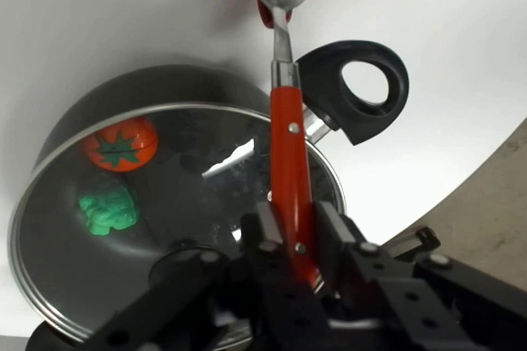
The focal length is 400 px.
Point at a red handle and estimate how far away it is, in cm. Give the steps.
Location: (290, 179)
Endpoints: (271, 188), (309, 184)
Size in pixels = sqrt((309 - 271)**2 + (188 - 184)**2) = 38 px
Actual size ~ 1.6 cm
Distance from the camera = focal length * actual size / size in pixels = 400 * 1.6 / 38 = 16.8 cm
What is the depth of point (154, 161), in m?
0.35
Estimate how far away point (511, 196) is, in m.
1.86
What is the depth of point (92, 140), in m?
0.31
